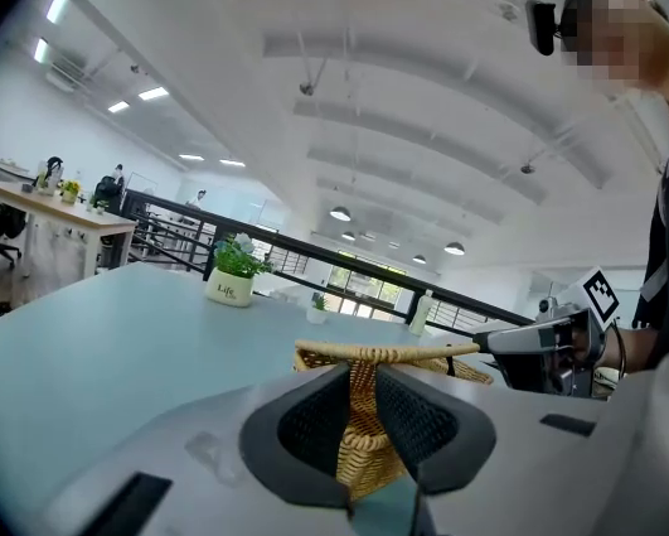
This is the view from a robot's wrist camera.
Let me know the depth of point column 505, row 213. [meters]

about 3.33 m

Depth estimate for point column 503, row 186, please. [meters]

about 2.73 m

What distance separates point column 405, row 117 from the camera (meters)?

about 2.60 m

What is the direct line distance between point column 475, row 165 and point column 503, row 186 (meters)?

about 0.74 m

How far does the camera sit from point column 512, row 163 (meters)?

about 2.21 m

